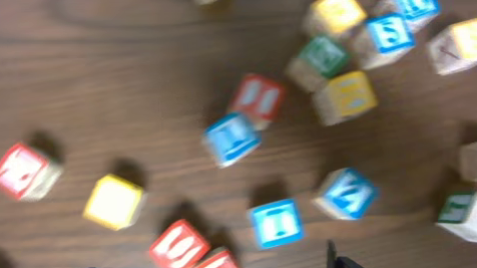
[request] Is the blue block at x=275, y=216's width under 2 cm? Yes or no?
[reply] No
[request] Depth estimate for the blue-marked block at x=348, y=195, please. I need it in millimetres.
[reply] 242
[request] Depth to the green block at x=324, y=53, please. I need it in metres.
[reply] 0.256
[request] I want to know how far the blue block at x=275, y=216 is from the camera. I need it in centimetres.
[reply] 23.9
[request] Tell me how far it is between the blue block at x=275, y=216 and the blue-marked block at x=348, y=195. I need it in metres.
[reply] 0.058
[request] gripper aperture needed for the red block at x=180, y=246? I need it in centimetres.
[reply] 3.7
